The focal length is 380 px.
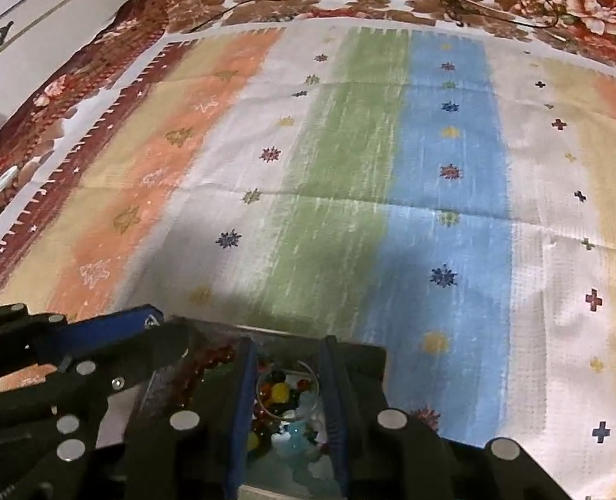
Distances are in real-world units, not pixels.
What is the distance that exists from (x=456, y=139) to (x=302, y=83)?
8.82 inches

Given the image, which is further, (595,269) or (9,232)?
(9,232)

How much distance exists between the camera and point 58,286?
329mm

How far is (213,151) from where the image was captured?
413 millimetres

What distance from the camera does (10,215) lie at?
418mm

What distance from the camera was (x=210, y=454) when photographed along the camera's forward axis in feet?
0.227

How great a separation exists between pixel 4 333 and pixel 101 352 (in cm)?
4.8

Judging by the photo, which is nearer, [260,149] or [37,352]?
[37,352]

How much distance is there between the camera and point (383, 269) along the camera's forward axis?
29.9 cm

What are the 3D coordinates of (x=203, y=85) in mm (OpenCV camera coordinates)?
(-156, -251, 513)

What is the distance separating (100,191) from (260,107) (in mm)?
230

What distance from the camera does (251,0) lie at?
705 mm

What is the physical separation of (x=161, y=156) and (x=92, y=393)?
15.05 inches

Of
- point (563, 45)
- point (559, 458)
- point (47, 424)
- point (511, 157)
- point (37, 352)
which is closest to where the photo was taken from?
point (47, 424)

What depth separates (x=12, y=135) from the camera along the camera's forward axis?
0.567 m

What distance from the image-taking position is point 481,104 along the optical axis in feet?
1.319

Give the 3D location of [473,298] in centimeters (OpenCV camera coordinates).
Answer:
(13.0, 3.7, 27.1)

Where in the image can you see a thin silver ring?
(288,390)
